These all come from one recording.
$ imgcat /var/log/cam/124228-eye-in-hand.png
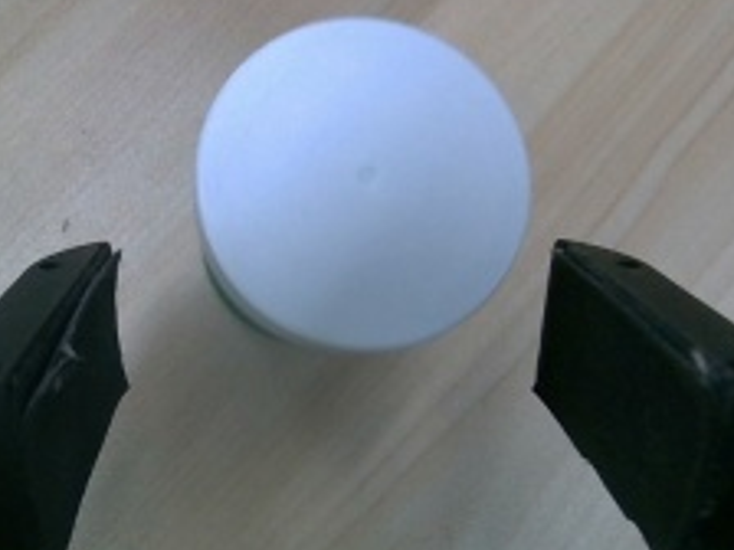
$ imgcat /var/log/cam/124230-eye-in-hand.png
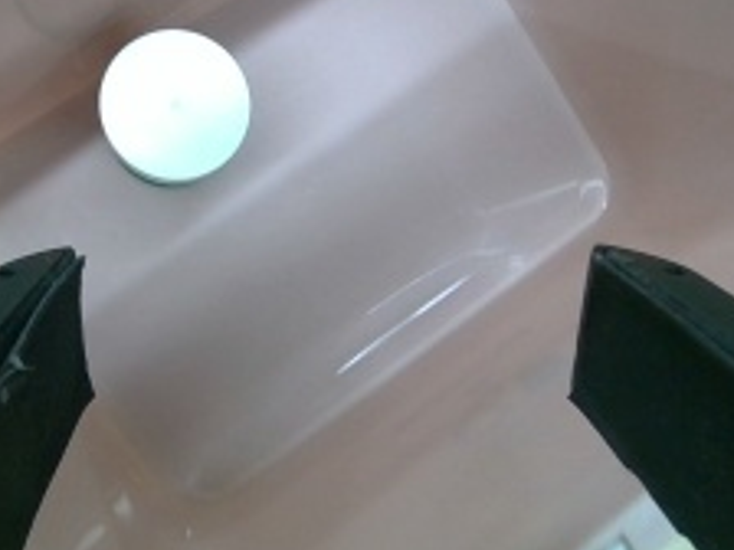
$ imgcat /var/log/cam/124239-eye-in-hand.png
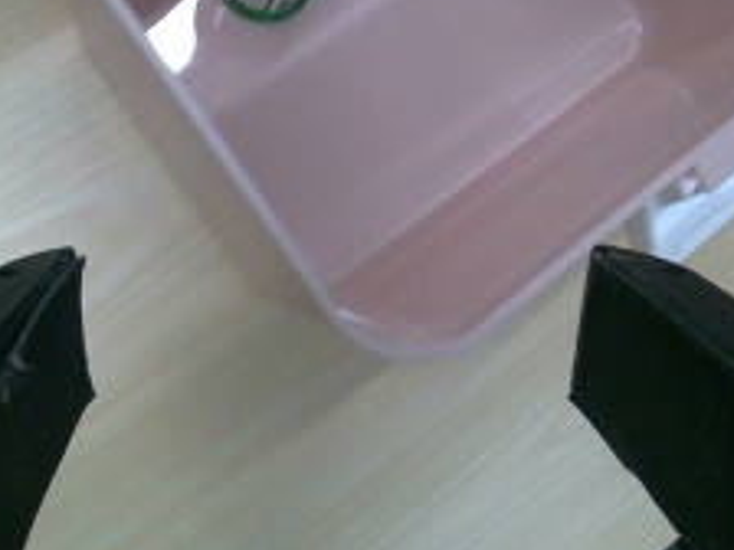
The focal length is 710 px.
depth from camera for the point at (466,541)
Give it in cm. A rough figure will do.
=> 31 cm.
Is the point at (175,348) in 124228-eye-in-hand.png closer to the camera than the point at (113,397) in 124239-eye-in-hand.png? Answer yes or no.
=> Yes.
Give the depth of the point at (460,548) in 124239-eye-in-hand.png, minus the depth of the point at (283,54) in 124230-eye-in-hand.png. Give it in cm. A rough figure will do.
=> 6 cm.
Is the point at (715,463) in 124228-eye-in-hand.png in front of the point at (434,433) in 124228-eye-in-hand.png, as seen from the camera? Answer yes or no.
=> Yes.
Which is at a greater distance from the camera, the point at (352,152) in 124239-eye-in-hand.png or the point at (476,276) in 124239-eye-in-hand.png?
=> The point at (352,152) in 124239-eye-in-hand.png.
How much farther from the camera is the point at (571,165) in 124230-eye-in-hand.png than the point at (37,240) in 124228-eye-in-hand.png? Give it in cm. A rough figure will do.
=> 16 cm.
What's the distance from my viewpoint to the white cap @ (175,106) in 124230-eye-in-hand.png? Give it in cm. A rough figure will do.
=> 18 cm.
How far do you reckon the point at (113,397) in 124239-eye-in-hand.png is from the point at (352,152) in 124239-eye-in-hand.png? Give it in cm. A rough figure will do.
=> 13 cm.
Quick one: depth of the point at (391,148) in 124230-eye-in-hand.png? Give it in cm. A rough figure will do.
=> 26 cm.
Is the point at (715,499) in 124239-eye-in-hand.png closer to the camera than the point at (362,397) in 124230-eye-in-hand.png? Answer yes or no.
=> Yes.
